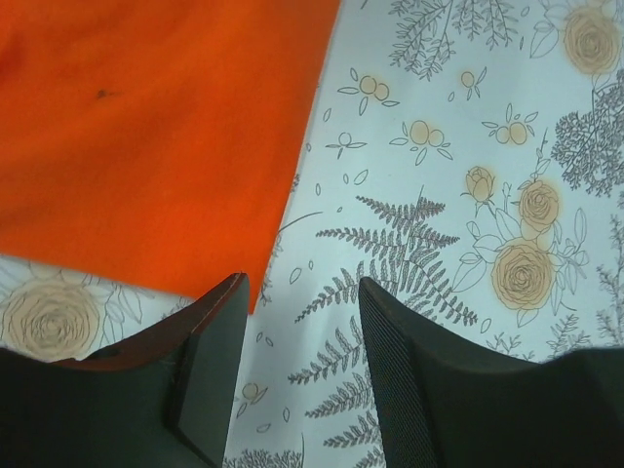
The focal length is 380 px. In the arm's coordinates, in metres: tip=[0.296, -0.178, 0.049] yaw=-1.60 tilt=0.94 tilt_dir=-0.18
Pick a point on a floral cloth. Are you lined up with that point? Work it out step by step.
Floral cloth: at (460, 177)
Spot straight below the gripper: (286, 277)
Gap right in the picture ≈ 0.094 m
Gap up in the picture ≈ 0.053 m
Picture right, in the arm's axes = (cos(yaw), sin(yaw)) = (cos(-1.60), sin(-1.60)) = (-0.029, -1.000)
Picture up, in the arm's axes = (-sin(yaw), cos(yaw)) = (1.000, -0.029)
Move = gap right × picture right + gap up × picture up = 0.094 × (-0.029, -1.000) + 0.053 × (1.000, -0.029) = (0.050, -0.096) m
Target = tip + move = (0.296, -0.178) + (0.050, -0.096) = (0.346, -0.274) m
Length of the move = √(0.050² + (-0.096)²) = 0.108 m
Lined up (within 0.02 m)? 0.108 ≥ 0.02, so no
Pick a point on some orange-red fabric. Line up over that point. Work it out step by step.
Orange-red fabric: at (154, 114)
Spot straight below the gripper: (286, 277)
Gap right in the picture ≈ -0.060 m
Gap up in the picture ≈ 0.071 m
Picture right, in the arm's axes = (cos(yaw), sin(yaw)) = (cos(-1.60), sin(-1.60)) = (-0.029, -1.000)
Picture up, in the arm's axes = (-sin(yaw), cos(yaw)) = (1.000, -0.029)
Move = gap right × picture right + gap up × picture up = -0.060 × (-0.029, -1.000) + 0.071 × (1.000, -0.029) = (0.073, 0.058) m
Target = tip + move = (0.296, -0.178) + (0.073, 0.058) = (0.369, -0.120) m
Length of the move = √(0.073² + 0.058²) = 0.093 m
Lined up to begin with (within 0.02 m)? 0.093 ≥ 0.02, so no
